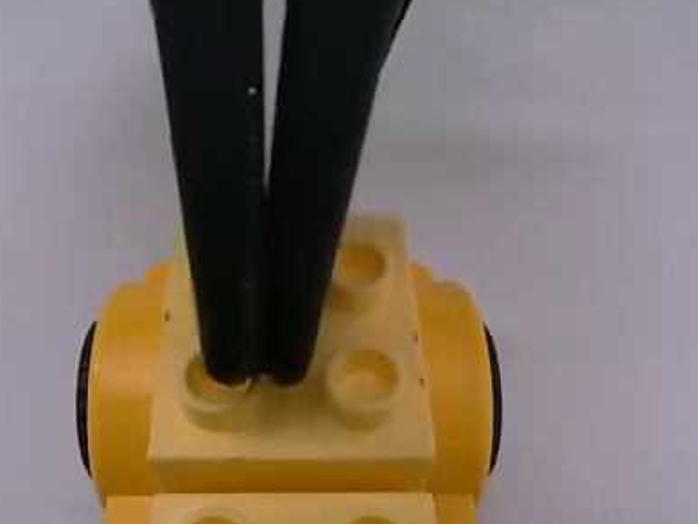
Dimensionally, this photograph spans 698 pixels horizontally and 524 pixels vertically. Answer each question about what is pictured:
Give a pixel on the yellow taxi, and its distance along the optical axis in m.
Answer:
(289, 413), 0.079 m

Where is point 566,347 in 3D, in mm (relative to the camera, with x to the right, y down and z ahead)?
(41, 16, 137)

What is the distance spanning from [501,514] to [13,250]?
0.109m

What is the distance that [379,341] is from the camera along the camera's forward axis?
0.281 feet

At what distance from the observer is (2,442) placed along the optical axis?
11.7 cm

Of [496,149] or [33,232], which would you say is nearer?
[33,232]

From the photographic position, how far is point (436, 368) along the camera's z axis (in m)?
0.095

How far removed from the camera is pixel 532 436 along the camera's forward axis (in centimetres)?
12.5

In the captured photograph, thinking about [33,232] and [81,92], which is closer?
[33,232]

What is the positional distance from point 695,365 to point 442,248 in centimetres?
5.3

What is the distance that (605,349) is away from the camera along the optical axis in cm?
13.8

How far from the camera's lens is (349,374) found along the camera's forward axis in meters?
0.081

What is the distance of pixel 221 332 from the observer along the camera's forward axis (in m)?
0.066

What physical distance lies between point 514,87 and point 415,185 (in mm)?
45

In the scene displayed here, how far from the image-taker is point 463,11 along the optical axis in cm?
20.4

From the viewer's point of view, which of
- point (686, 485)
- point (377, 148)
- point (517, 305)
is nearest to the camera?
point (686, 485)

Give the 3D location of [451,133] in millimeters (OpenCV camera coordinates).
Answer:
(24, -30, 173)

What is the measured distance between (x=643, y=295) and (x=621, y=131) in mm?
49
